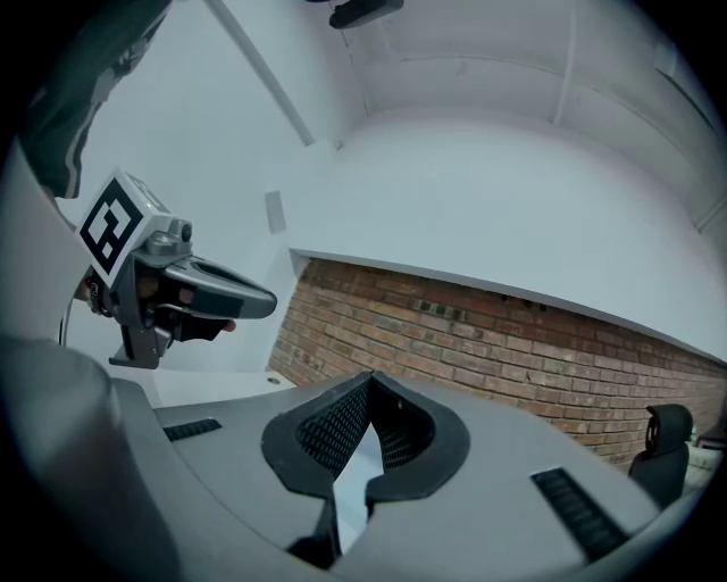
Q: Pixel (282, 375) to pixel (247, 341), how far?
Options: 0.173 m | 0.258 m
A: 0.258 m
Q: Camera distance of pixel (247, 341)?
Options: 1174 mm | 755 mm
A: 755 mm
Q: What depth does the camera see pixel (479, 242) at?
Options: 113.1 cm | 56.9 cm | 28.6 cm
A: 56.9 cm
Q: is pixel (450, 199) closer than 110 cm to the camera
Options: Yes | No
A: Yes
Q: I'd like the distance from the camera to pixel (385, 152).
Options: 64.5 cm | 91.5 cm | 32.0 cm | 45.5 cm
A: 91.5 cm
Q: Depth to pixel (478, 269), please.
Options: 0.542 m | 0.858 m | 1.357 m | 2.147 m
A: 0.542 m
